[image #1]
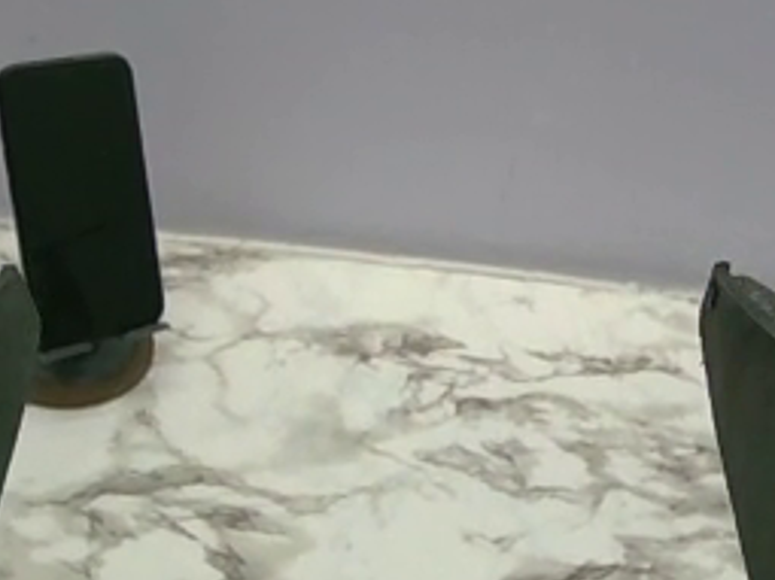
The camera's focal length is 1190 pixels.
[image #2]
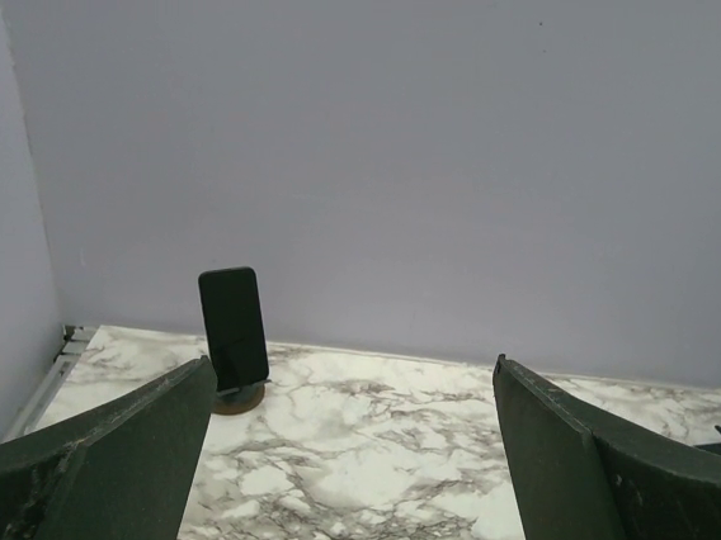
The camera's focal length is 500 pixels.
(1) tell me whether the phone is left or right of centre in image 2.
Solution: Left.
